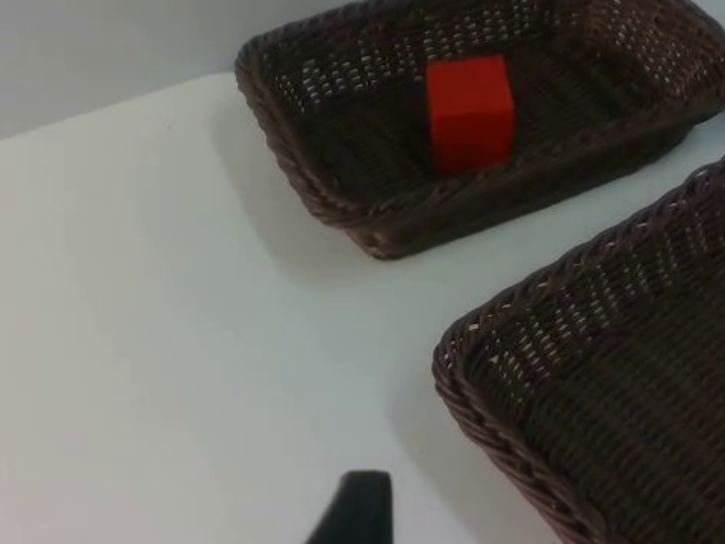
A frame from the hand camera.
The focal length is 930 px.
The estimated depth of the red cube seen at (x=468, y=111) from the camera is 0.56 m.
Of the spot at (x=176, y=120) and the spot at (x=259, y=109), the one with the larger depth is the spot at (x=176, y=120).
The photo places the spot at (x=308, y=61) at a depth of 0.63 m.
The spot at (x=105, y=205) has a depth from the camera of 0.63 m.
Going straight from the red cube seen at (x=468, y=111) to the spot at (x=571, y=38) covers 0.16 m.
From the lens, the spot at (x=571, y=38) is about 0.67 m away.
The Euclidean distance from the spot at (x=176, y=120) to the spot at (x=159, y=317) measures 0.18 m.
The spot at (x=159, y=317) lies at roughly 0.56 m from the camera.
